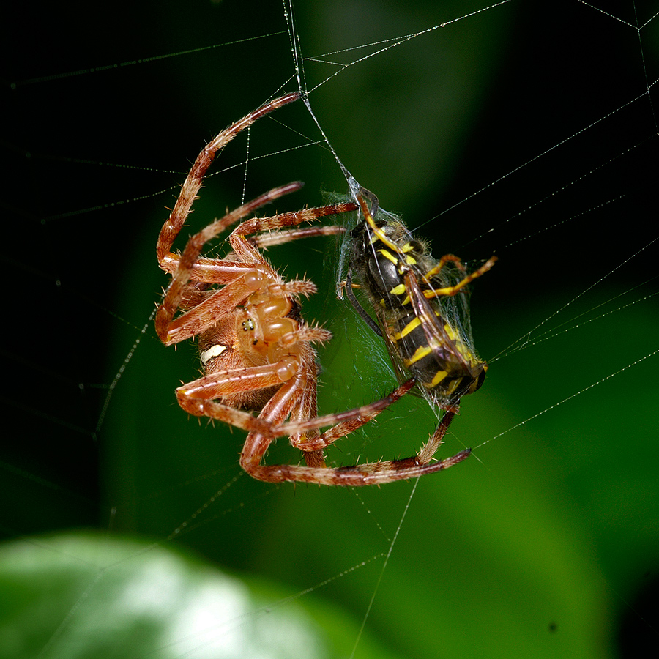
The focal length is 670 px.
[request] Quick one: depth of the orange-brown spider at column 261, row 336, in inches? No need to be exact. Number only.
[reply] 2
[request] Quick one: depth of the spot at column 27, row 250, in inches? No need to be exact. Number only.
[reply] 2
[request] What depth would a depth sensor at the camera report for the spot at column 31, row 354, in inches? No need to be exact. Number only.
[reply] 2
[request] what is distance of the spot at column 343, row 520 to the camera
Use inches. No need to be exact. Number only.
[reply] 2
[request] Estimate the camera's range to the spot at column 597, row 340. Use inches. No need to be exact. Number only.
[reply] 2
